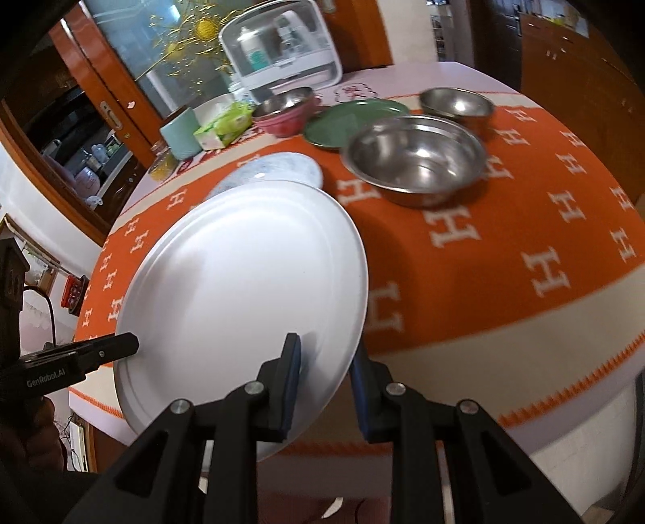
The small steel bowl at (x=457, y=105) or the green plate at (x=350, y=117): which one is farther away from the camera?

The more distant is the green plate.

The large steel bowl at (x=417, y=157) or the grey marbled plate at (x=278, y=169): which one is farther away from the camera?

The more distant is the grey marbled plate.

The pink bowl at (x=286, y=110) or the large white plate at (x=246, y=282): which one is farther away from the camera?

The more distant is the pink bowl.

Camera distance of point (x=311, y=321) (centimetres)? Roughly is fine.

Depth: 13cm.

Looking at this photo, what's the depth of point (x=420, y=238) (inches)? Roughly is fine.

Close to 8in.

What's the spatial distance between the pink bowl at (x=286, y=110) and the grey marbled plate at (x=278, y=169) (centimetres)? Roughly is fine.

Roughly 12cm in a straight line.

